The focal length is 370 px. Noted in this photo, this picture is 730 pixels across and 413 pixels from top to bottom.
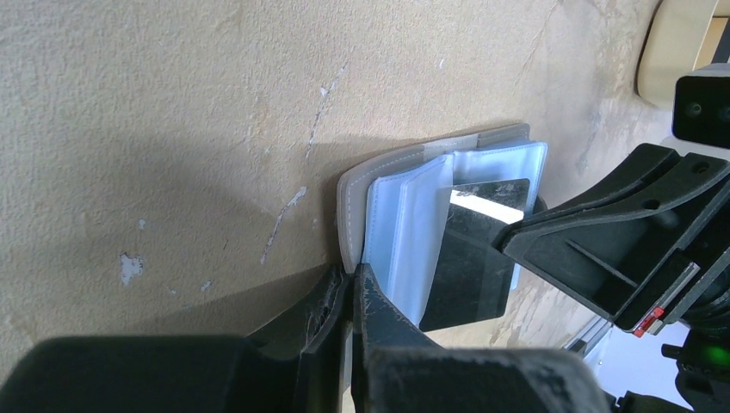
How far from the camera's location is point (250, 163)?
0.372ft

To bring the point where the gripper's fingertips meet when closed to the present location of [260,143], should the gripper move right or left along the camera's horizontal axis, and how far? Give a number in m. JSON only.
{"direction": "left", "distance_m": 0.026}

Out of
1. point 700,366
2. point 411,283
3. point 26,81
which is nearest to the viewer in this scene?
point 26,81

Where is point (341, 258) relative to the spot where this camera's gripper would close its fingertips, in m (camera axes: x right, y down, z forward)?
(-0.004, -0.005, 0.005)

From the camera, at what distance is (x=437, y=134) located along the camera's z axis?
6.80 inches

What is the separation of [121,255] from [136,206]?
1.4cm

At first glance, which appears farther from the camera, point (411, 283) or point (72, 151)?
point (411, 283)

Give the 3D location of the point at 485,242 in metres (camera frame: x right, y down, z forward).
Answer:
(0.058, 0.016, 0.186)

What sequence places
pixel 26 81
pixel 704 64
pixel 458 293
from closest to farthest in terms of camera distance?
pixel 26 81 → pixel 458 293 → pixel 704 64

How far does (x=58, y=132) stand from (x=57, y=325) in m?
0.05

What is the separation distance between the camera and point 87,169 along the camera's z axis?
8.6 cm

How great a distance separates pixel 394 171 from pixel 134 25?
9.4 centimetres

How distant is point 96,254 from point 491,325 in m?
0.27

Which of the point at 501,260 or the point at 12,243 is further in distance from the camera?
the point at 501,260

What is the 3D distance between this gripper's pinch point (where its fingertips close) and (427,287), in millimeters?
49

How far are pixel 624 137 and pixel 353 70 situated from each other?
1.265 feet

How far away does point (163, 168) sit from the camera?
0.10 m

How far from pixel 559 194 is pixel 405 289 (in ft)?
0.67

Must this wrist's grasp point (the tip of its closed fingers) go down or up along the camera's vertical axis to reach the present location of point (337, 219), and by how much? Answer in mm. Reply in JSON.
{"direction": "up", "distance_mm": 21}

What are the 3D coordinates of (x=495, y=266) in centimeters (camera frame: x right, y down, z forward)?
(6.5, 2.9, 19.3)

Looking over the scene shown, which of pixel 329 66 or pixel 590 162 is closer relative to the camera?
pixel 329 66

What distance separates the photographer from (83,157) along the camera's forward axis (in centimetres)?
8.5

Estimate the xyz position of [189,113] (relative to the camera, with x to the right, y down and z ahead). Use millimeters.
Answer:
(-48, -26, 98)

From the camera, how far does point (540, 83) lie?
0.744 ft

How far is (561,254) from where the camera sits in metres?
0.20

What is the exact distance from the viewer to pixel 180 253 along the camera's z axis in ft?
0.35

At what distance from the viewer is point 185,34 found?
0.301 ft
